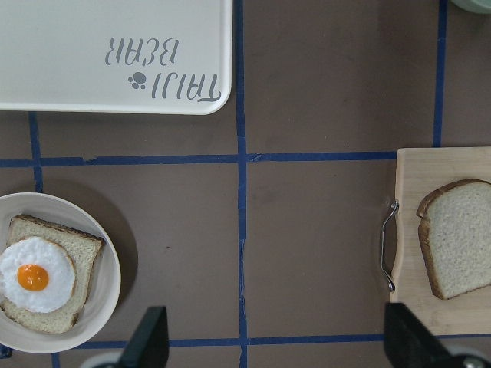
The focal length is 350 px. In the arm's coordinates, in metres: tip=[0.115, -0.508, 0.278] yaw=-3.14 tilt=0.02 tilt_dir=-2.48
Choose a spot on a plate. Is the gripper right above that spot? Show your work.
Plate: at (51, 208)
Spot straight below the gripper: (253, 213)
Gap right in the picture: about -0.240 m
Gap up in the picture: about 0.011 m
Picture right, in the arm's axes = (cos(yaw), sin(yaw)) = (cos(-3.14), sin(-3.14)) = (-1.000, -0.002)
Picture up, in the arm's axes = (-sin(yaw), cos(yaw)) = (0.002, -1.000)
Move = gap right * picture right + gap up * picture up = -0.240 * (-1.000, -0.002) + 0.011 * (0.002, -1.000) = (0.240, -0.011) m
New position = tip + move = (0.115, -0.508) + (0.240, -0.011) = (0.355, -0.519) m
Distance to move = sqrt(0.240^2 + (-0.011)^2) = 0.240 m
Lined up (within 0.02 m)? 0.240 >= 0.02, so no
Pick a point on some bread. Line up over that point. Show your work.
Bread: at (454, 230)
Spot straight below the gripper: (253, 213)
Gap right in the picture: about 0.239 m
Gap up in the picture: about -0.022 m
Picture right, in the arm's axes = (cos(yaw), sin(yaw)) = (cos(-3.14), sin(-3.14)) = (-1.000, -0.002)
Picture up, in the arm's axes = (-sin(yaw), cos(yaw)) = (0.002, -1.000)
Move = gap right * picture right + gap up * picture up = 0.239 * (-1.000, -0.002) + (-0.022) * (0.002, -1.000) = (-0.239, 0.022) m
New position = tip + move = (0.115, -0.508) + (-0.239, 0.022) = (-0.124, -0.486) m
Distance to move = sqrt((-0.239)^2 + 0.022^2) = 0.240 m
Lined up to begin with (within 0.02 m)? 0.240 >= 0.02, so no
